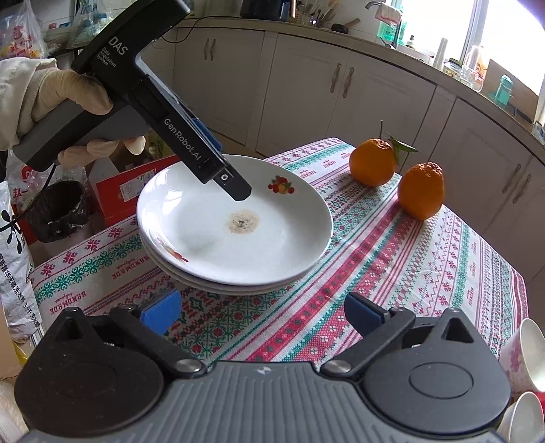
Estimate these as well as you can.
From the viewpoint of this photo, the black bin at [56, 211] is 0.71 m away.
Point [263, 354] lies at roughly 0.18 m from the camera.
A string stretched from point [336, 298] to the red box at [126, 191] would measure 0.70 m.
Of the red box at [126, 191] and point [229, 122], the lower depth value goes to the red box at [126, 191].
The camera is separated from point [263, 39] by 0.97 m.
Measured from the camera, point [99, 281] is 0.19 m away.
